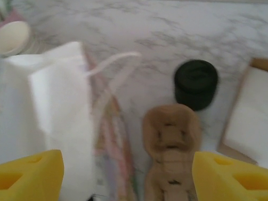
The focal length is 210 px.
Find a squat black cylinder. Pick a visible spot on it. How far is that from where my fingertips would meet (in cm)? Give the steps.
Where the fingertips would meet: pixel (128, 161), depth ≈ 9.3 cm
Squat black cylinder: pixel (196, 84), depth ≈ 40.0 cm
Ahead = object depth − fingertip depth = 40.0 − 9.3 = 30.7 cm
Right of the fingertips ≈ 13.2 cm
Down from the fingertips ≈ -2.8 cm
Straight-line distance = √(ahead² + right² + down²) = √(30.7² + 13.2² + (-2.8)²) = 33.5 cm
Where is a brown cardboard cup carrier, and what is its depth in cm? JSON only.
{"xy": [170, 137], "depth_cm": 42.1}
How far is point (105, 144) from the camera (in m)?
0.240
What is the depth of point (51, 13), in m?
0.732
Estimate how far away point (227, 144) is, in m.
0.391
